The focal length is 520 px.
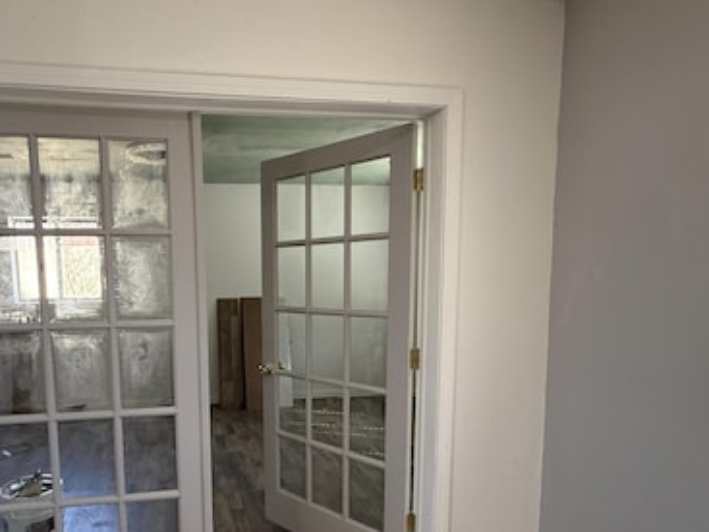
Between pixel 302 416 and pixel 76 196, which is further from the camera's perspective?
pixel 302 416

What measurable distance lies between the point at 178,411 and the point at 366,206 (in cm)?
116

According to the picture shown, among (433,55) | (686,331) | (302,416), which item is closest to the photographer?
(686,331)

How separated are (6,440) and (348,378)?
142cm

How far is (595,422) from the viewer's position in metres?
1.99

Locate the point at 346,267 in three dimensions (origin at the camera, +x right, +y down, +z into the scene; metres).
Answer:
(-0.05, 0.02, 2.33)

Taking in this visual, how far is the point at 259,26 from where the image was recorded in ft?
6.01

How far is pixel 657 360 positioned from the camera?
179 centimetres

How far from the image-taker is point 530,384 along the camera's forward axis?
220 centimetres

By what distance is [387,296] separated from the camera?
226cm

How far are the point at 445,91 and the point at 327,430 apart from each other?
150cm

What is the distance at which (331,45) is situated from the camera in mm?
1925

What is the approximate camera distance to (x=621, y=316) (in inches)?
75.7

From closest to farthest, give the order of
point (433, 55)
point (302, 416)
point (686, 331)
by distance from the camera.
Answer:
point (686, 331) → point (433, 55) → point (302, 416)

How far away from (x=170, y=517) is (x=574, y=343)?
1.69 meters

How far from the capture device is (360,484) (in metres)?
2.32

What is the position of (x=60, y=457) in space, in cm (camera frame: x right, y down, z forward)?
(-109, 71, 168)

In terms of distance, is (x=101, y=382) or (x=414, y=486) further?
(x=414, y=486)

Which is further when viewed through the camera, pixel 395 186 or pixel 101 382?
pixel 395 186

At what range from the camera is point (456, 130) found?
2.08 meters

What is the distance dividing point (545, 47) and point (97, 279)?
1870mm

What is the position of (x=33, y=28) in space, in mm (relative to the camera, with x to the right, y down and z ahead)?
(-1013, -743, 1574)

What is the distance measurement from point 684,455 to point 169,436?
5.53ft
